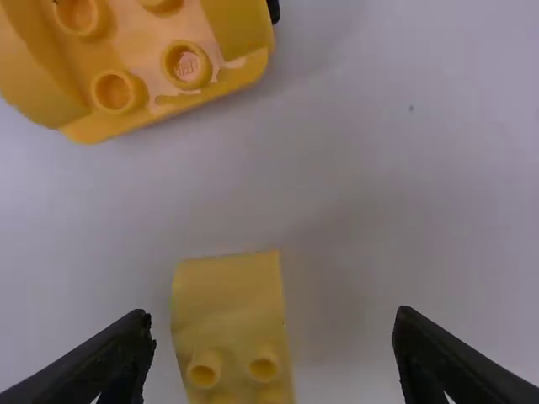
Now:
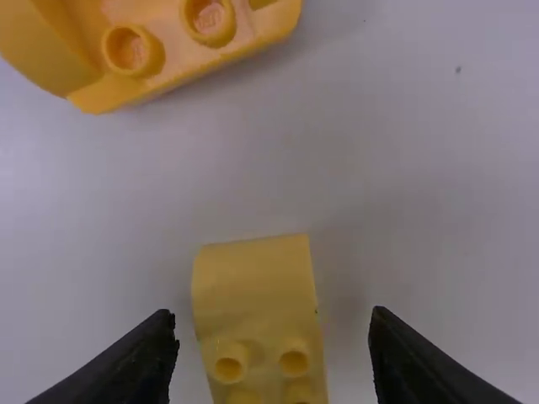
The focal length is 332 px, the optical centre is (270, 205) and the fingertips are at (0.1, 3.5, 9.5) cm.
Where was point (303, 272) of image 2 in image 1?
[272, 286]
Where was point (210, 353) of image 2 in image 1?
[185, 360]
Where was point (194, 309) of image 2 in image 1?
[173, 318]
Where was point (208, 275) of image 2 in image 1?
[186, 287]
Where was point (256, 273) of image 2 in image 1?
[229, 286]
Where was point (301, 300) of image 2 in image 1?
[269, 312]
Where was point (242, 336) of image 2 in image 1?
[216, 344]
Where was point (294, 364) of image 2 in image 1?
[263, 371]
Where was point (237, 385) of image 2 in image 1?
[212, 389]
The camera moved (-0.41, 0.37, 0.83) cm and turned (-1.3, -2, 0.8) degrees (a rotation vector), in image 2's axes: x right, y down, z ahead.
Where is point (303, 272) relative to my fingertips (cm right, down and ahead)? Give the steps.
Match in image 1: (272, 286)
Lens distortion: small
With the camera's turn undone = (272, 286) rotated by (1.3, 2, -0.8) degrees = (285, 278)
Parallax in x = 285 - 303 = -18 px
Pixels from centre = 285 - 270 = 15 px
Depth = (focal length * move right - pixels from centre * move ahead) / parallax = (332 * (-0.41) - 15 * 0.83) / (-18) = (-136.12 - 12.45) / (-18) = -148.57 / (-18) = 8.3 cm
Right of the camera = (x - centre x) * depth / focal length = (303 - 270) * 8.3 / 332 = 0.8 cm
Down from the camera = (y - centre y) * depth / focal length = (272 - 205) * 8.3 / 332 = 1.7 cm
Offset = (right, down, depth) - fingertips = (0.8, 1.7, 8.3) - (0.1, 3.5, 9.5) = (0.7, -1.8, -1.2) cm
If I closed now, would that point be between the fingertips? no
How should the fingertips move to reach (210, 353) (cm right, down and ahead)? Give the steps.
Match in image 1: (185, 360)
Lens distortion: small
With the camera's turn undone = (185, 360) rotated by (1.3, 2, -0.8) degrees = (200, 351)
Parallax in x = 200 - 210 = -10 px
Pixels from centre = 200 - 270 = -70 px
Depth = (focal length * move right - pixels from centre * move ahead) / parallax = (332 * (-0.41) - (-70) * 0.83) / (-10) = (-136.12 - (-58.1)) / (-10) = -78.02 / (-10) = 7.8 cm
Right of the camera = (x - centre x) * depth / focal length = (210 - 270) * 7.8 / 332 = -1.4 cm
Down from the camera = (y - centre y) * depth / focal length = (353 - 205) * 7.8 / 332 = 3.5 cm
Offset = (right, down, depth) - fingertips = (-1.4, 3.5, 7.8) - (0.1, 3.5, 9.5) = (-1.5, 0.0, -1.7) cm
If I closed now, would that point be between the fingertips? yes
